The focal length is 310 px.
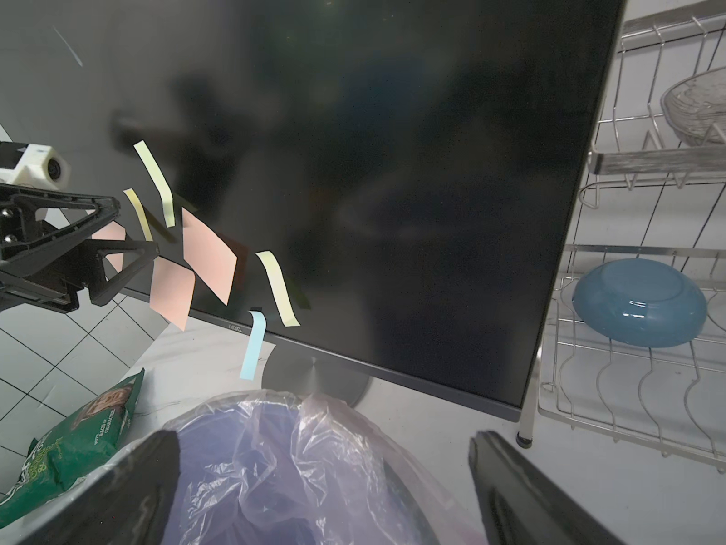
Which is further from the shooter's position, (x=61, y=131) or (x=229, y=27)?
(x=61, y=131)

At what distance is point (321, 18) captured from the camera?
0.480 feet

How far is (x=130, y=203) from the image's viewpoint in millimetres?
304

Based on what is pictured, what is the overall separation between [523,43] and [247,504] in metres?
0.29

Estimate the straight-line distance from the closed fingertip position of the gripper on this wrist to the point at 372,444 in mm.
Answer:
64

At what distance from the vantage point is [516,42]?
129 millimetres

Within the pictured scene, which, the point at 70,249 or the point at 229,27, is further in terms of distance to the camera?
the point at 70,249

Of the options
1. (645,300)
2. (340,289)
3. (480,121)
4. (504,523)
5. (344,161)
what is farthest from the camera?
(645,300)

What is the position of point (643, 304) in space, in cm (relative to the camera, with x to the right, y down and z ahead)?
(31.3, 3.4, 38.7)

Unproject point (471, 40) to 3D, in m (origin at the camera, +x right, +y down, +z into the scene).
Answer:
(0.044, -0.090, 0.133)

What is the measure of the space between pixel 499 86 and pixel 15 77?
0.43 meters

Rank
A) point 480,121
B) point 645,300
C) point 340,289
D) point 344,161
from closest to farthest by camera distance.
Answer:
point 480,121, point 344,161, point 340,289, point 645,300

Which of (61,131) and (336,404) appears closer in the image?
(336,404)

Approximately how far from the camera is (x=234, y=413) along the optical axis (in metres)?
0.19

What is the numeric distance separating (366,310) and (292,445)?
0.367 ft

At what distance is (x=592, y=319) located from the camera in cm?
41.9

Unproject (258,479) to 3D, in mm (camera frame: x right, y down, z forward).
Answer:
(-74, 135, 205)

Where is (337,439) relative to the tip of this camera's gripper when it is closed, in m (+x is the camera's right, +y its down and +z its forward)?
(-0.003, 0.031, 0.065)

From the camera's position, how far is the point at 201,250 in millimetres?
297

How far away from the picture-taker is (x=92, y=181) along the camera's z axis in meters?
0.31

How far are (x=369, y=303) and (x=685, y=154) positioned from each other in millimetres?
186

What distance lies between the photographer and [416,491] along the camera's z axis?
136 mm

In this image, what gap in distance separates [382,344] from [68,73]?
0.34 metres

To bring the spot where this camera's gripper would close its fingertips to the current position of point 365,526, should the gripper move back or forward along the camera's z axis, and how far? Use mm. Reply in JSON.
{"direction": "forward", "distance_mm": 46}

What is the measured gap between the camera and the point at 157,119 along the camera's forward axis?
0.22 meters

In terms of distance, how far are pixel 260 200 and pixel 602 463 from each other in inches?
17.44

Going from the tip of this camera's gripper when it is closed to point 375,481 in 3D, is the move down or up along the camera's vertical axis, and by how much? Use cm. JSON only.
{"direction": "down", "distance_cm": 3.9}
